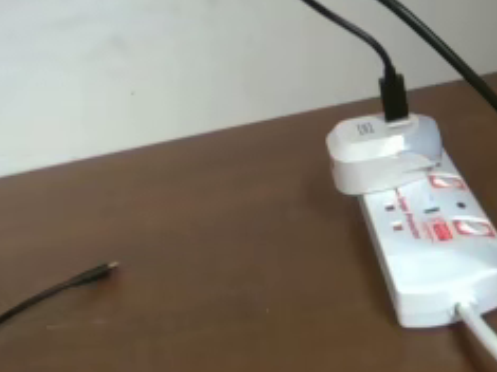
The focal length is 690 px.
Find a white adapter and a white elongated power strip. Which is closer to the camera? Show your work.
White adapter: pixel (385, 153), depth ≈ 41.7 cm
White elongated power strip: pixel (447, 261), depth ≈ 35.4 cm
Compare the depths: 35.4 < 41.7
Closer to the camera: white elongated power strip
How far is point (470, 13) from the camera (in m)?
0.589
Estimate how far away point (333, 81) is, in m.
0.611
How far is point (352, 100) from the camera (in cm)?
62.1
